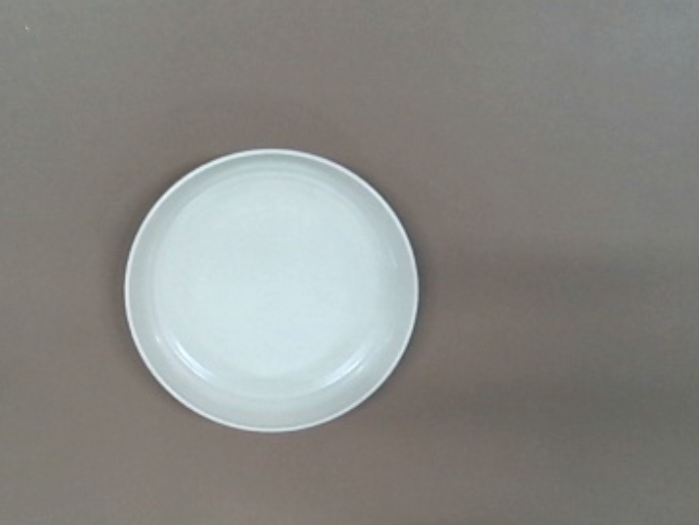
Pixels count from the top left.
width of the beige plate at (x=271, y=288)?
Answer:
About 20.0 cm, judging by the image.
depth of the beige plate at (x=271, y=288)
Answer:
It's roughly 53.2 cm from the lens.
